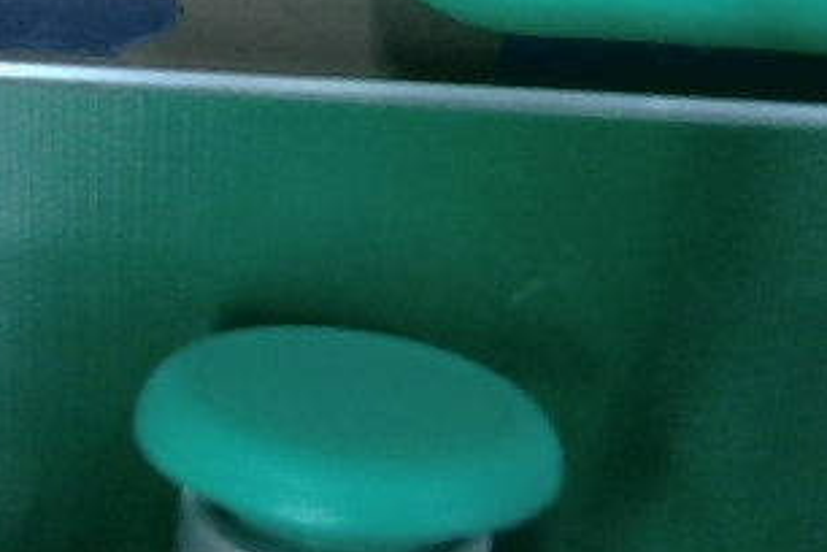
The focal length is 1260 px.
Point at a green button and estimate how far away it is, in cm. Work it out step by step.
Location: (352, 445)
Endpoints: (139, 442), (558, 442)
Size in the image = 558 − 139 = 419 px
True size ≈ 4.1 cm
Depth = focal length × true size ÷ size in the image = 1260 × 4.1 ÷ 419 = 12.3 cm
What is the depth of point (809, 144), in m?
0.130
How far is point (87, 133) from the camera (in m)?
0.128
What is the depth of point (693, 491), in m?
0.136
